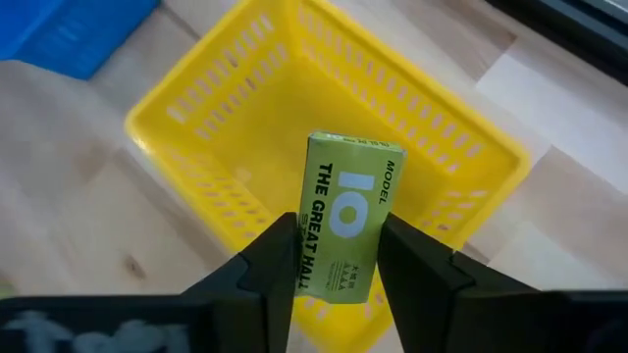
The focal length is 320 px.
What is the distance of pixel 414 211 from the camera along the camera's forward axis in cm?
18.1

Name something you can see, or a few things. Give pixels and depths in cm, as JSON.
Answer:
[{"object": "open yellow basket", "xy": [246, 147], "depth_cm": 20.3}, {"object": "small green box", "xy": [345, 241], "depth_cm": 9.6}]

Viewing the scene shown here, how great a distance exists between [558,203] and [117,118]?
28.4 cm

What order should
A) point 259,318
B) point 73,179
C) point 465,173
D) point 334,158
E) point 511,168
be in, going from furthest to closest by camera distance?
point 73,179, point 465,173, point 511,168, point 334,158, point 259,318

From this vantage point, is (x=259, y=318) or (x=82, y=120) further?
(x=82, y=120)

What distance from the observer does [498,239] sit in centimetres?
17.4

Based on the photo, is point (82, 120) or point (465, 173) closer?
point (465, 173)

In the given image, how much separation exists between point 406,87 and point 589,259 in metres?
0.134

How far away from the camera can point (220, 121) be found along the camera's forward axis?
0.197m

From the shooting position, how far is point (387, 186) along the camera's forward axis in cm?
9.2

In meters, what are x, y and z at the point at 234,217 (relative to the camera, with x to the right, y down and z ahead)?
(-0.038, 0.020, 0.156)

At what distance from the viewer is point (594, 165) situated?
0.175 meters

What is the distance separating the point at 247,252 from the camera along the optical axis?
74mm

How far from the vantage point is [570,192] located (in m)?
0.174

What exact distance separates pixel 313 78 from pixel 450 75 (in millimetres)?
86

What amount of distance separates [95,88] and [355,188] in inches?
9.14

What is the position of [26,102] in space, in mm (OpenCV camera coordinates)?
(-216, -56, 238)

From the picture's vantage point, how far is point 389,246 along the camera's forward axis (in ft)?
0.303
